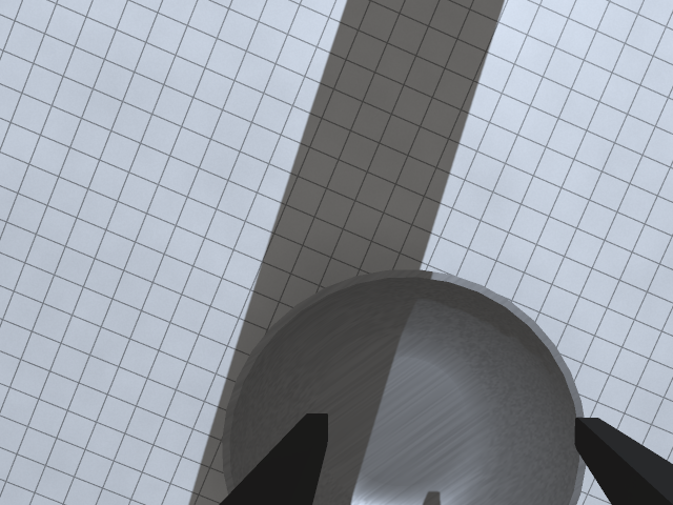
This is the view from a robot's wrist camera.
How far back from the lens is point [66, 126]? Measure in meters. Roughly 0.269 meters.
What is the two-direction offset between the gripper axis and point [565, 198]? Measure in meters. Right: 0.062 meters; up: 0.060 meters.
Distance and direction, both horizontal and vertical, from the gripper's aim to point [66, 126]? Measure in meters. Left: 0.159 meters; up: 0.091 meters.
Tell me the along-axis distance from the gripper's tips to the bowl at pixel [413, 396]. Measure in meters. Roughly 0.121 meters.
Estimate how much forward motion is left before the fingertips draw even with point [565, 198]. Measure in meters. Roughly 0.128 meters.
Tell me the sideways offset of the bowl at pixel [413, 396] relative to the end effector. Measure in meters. Left: 0.006 meters.
